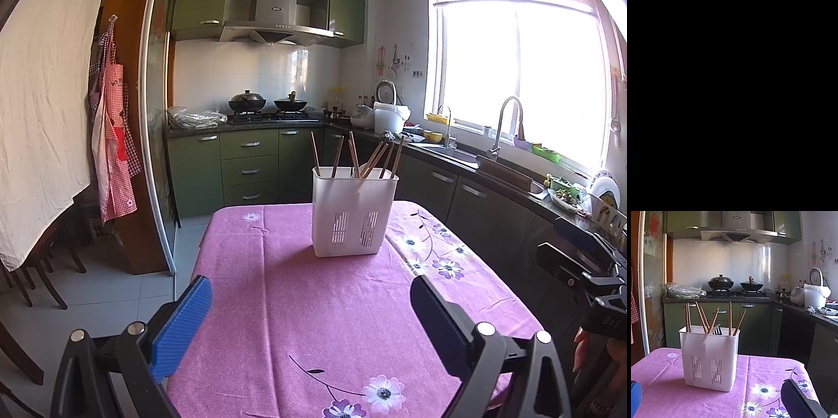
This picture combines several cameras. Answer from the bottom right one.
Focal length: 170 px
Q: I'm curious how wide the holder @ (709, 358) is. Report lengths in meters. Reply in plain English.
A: roughly 0.139 metres
